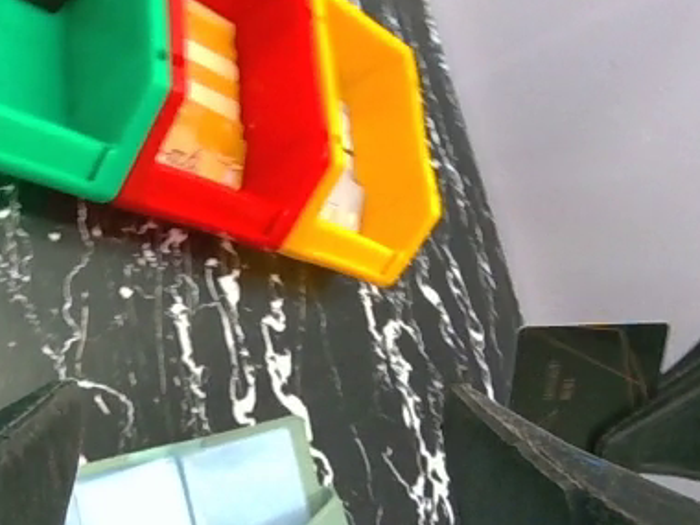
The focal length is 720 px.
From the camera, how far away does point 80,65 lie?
0.38 meters

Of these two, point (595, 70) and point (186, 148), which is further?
point (595, 70)

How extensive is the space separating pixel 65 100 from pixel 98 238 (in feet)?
0.25

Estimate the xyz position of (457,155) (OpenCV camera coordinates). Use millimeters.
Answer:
(111, -111, 783)

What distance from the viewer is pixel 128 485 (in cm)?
33.5

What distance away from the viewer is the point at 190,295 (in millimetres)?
419

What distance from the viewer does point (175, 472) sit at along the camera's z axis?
35.8 cm

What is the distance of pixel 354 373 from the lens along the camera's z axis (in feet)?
1.72

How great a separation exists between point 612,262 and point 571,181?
94mm

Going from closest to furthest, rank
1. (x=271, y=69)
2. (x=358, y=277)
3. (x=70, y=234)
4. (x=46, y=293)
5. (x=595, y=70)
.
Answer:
(x=46, y=293), (x=70, y=234), (x=271, y=69), (x=358, y=277), (x=595, y=70)

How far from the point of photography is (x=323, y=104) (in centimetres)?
44.7

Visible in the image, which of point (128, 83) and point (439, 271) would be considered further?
point (439, 271)

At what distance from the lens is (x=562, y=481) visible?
0.09m

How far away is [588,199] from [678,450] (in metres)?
0.55

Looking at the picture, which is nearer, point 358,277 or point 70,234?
point 70,234

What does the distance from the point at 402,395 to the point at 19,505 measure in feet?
1.55

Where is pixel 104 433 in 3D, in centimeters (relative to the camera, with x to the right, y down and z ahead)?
(-12.2, 8.5, 34.3)

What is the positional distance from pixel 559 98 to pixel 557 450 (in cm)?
74.0

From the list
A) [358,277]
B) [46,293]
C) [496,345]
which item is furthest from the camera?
[496,345]

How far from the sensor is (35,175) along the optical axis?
326 mm

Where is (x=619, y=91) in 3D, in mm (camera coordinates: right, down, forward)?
(266, -169, 763)

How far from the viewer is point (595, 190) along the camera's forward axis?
0.77m

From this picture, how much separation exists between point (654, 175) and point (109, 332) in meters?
0.58
